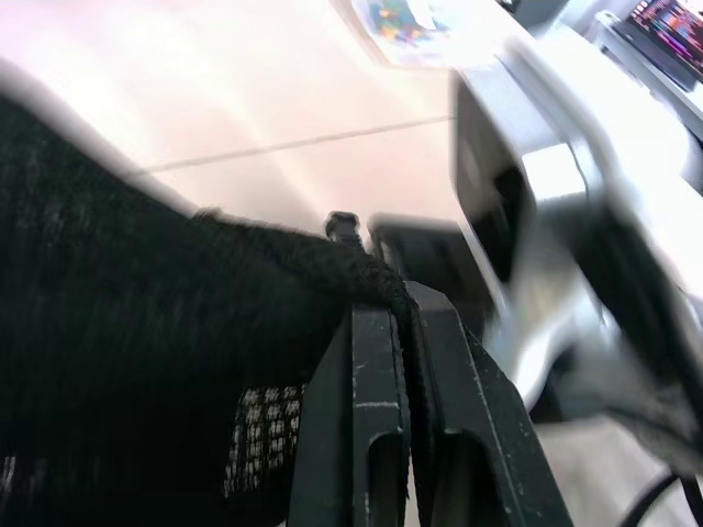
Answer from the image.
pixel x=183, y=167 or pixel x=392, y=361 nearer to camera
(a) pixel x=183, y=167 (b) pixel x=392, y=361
(b)
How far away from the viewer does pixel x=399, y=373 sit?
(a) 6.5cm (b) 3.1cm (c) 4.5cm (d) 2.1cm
(a)
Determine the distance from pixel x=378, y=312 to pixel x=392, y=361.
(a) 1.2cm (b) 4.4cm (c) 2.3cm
(a)
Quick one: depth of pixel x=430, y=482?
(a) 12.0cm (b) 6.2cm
(b)
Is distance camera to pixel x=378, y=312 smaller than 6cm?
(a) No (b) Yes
(a)
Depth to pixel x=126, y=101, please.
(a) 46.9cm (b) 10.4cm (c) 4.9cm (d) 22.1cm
(d)
